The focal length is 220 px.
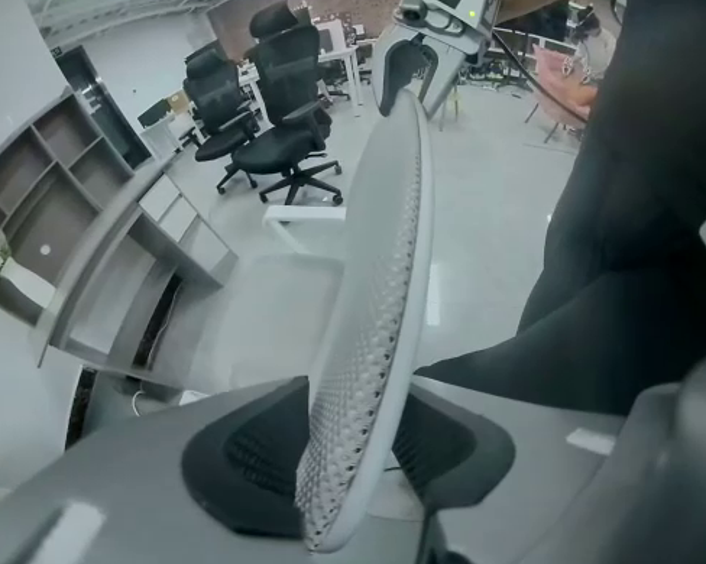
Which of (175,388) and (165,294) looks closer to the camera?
(175,388)

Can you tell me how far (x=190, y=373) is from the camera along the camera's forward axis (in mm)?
956

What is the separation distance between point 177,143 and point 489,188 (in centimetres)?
502.1

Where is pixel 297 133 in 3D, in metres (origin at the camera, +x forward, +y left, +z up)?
(1.121, 0.327, 0.887)

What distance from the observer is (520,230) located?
110.3 centimetres

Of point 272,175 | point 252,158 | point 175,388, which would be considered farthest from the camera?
point 272,175

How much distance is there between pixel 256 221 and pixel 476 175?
5.411 ft

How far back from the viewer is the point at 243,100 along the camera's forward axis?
4.751ft

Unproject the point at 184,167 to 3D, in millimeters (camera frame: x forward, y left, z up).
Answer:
(2551, 2557, 1748)

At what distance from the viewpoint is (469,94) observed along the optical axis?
233.5 cm

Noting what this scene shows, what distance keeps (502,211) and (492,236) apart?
0.816 feet

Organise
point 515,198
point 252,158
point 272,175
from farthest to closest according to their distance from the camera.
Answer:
point 272,175 → point 515,198 → point 252,158

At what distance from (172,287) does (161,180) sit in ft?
2.609

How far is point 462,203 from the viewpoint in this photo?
126.9cm

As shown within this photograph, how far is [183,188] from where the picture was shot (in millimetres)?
2117

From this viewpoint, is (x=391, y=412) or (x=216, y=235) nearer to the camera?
(x=391, y=412)

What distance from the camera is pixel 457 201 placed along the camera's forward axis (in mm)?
1278

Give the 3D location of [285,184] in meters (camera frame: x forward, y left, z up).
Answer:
(1.434, 0.479, 0.701)

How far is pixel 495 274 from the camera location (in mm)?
1000

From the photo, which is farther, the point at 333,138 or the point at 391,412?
the point at 333,138

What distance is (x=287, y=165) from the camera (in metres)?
1.071

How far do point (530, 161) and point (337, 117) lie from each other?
2.136 m

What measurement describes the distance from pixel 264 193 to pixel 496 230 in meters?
1.613
